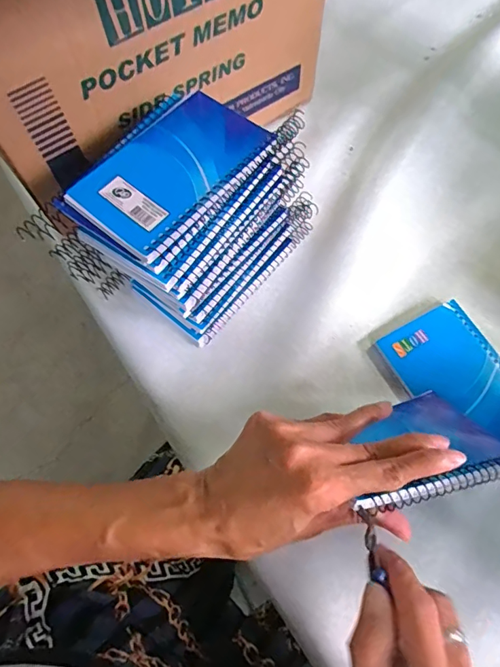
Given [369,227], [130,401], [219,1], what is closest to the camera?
[219,1]

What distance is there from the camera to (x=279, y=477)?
0.251 meters

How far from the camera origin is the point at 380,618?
0.221 metres

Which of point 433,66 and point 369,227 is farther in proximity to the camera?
point 433,66

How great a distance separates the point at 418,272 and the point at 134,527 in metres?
0.314

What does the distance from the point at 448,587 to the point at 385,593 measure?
13.2 cm

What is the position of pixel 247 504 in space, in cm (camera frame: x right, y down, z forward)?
(-0.1, 9.4, 25.5)

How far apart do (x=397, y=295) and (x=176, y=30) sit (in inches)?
10.88

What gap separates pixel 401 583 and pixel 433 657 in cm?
3.1

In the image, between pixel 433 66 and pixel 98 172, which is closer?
pixel 98 172

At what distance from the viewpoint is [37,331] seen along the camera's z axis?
1392 millimetres

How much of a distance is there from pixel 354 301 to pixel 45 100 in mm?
285

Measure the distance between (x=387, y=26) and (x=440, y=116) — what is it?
17.3 centimetres

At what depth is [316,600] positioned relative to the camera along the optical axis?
1.010 feet

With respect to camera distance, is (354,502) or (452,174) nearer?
(354,502)

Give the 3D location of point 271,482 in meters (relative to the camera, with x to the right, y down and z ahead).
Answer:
(0.012, 0.081, 0.252)

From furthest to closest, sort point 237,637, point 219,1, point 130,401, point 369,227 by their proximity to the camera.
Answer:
point 130,401 → point 237,637 → point 369,227 → point 219,1

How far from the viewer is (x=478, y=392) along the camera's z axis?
364mm

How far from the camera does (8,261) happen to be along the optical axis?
1.485 m

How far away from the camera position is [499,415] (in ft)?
1.166

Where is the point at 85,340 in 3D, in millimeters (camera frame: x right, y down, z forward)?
(-479, 21, 1348)

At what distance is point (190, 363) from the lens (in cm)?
38.9

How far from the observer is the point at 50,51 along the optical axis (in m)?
0.312
